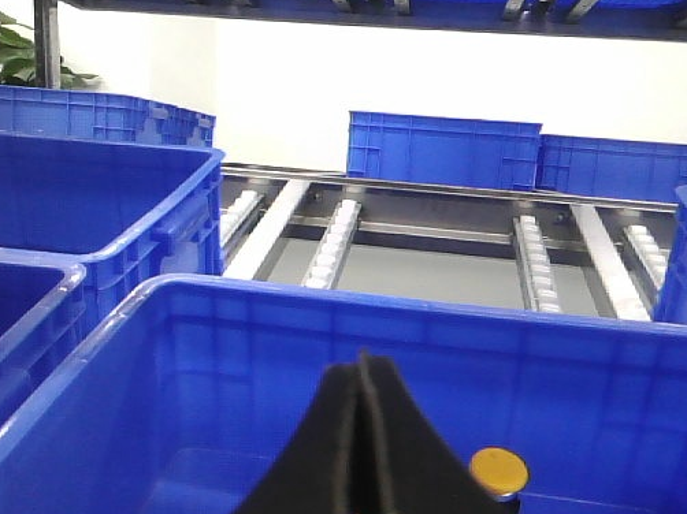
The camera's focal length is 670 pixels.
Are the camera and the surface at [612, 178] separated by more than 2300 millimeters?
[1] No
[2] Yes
1

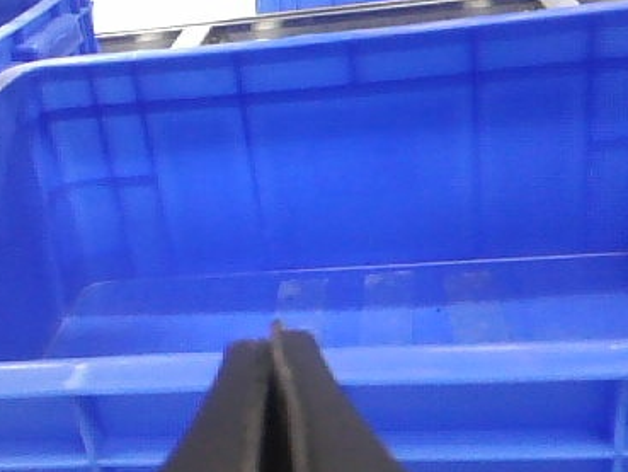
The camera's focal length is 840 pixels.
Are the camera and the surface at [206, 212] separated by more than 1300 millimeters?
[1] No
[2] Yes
1

